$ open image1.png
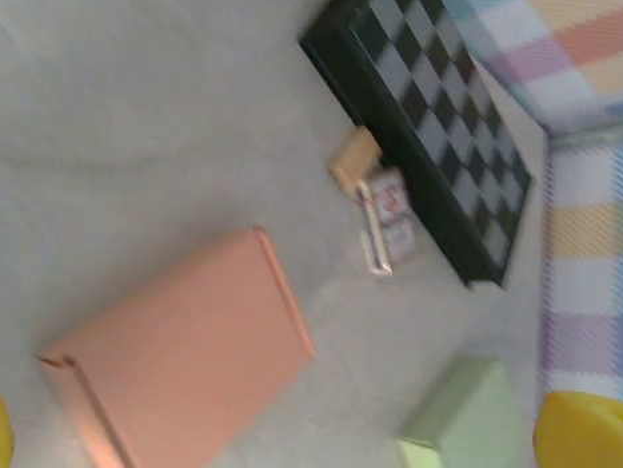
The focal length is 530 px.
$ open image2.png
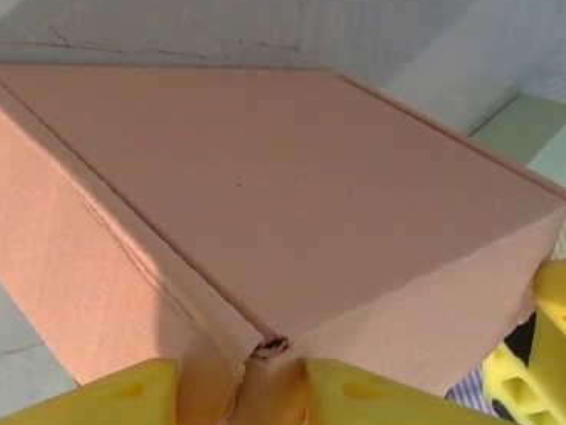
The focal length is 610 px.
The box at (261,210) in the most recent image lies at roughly 116 mm from the camera.
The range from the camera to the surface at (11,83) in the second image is 132 mm.
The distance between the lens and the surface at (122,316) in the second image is 102 mm.
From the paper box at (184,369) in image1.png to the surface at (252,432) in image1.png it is 115 mm.
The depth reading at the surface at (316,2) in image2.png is 221 mm.
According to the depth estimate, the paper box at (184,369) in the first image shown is 292 mm from the camera.
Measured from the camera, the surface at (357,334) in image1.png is 476 mm away.
